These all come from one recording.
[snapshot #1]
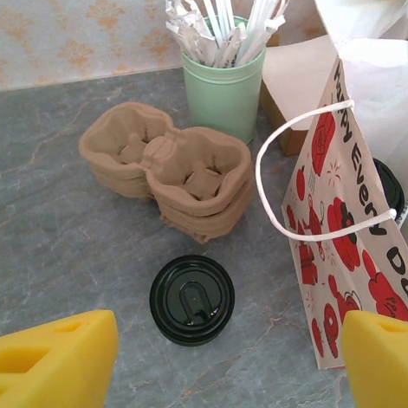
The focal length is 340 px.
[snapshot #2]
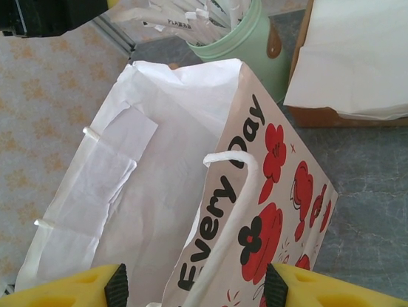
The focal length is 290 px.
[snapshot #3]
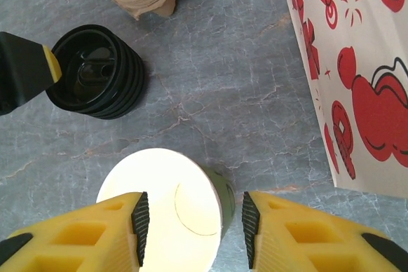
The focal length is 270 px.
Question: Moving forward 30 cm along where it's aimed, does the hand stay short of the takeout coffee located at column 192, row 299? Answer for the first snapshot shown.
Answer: no

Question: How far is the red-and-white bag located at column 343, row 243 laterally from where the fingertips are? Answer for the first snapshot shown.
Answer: right by 8.6 cm

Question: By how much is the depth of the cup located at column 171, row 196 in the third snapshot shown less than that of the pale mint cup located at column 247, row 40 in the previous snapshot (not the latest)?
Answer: 9.0 cm

